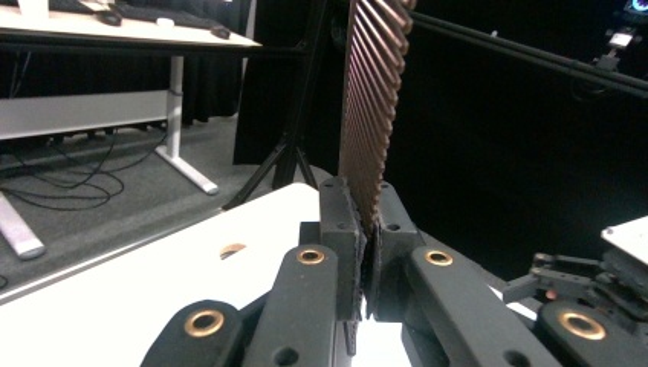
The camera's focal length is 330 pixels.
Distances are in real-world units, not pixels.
For the log: distance between the point at x=275, y=193 and the point at x=112, y=61? Roughly is fine. Write numbers in words.
One hundred twenty-eight centimetres.
What's the camera depth reading for the brown ribbed comb near x=375, y=100? Roughly is fine. Write numbers in words.
Seven centimetres.
In this picture, how far from the camera is the point at x=230, y=46? Roughly is fine. Write numbers in words.
One hundred fourteen centimetres.
The point at x=318, y=49 is how far from the camera? Roughly is fine. Write numbers in words.
One hundred thirty-seven centimetres.
Measure the straight-line distance from the point at x=103, y=78 to the brown ribbed comb near x=375, y=100. Roughly is fine. Write numbers in words.
One hundred seventy-four centimetres.
Depth-wise, the point at x=112, y=246 or the point at x=112, y=61: which comes first?
The point at x=112, y=246.
Measured from the camera, is the point at x=275, y=193 farther than the point at x=465, y=113? Write 1 for yes and 0 for no.
0
Estimate depth: the point at x=103, y=78. Roughly is fine. Write numbers in words.
One hundred forty-four centimetres.
